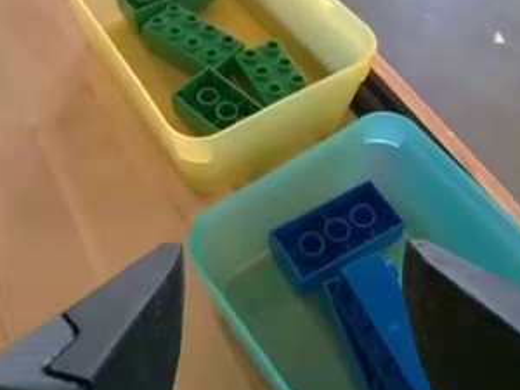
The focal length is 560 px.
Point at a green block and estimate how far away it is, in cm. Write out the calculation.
Location: (214, 104)
Opposite edges: (191, 126), (232, 85)
Apparent size = sqrt((232 - 191)^2 + (126 - 85)^2) = 58 px
True size: about 3.7 cm
Depth = focal length * true size / apparent size = 560 * 3.7 / 58 = 35.7 cm
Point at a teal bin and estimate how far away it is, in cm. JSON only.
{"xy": [383, 151], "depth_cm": 29.4}
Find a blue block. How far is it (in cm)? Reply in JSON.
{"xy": [349, 227], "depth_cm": 29.7}
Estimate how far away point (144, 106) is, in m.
0.313
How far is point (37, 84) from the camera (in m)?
0.385
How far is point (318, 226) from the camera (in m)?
0.302
